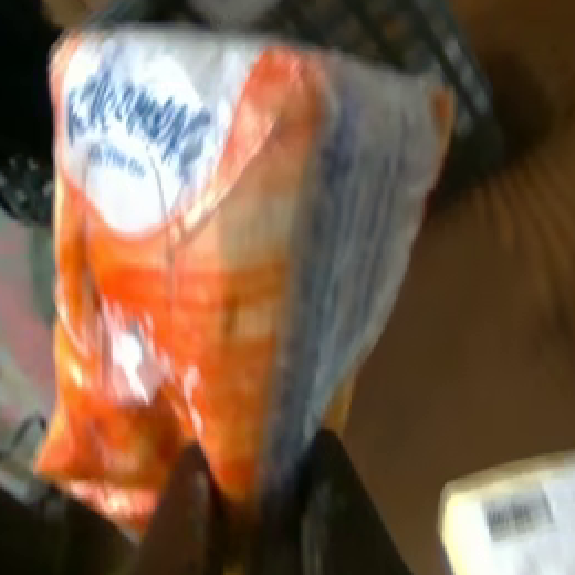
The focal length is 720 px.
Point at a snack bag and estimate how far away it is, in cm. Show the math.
Position in the image: (248, 147)
Edge pixels: (238, 508), (253, 38)
Size in pixels = sqrt((253 - 238)**2 + (508 - 38)**2) = 470 px
Real size ~ 5.2 cm
Depth = focal length * real size / size in pixels = 720 * 5.2 / 470 = 8.0 cm
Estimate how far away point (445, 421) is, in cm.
39.9
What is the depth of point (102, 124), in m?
0.089
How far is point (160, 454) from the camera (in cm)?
8.8
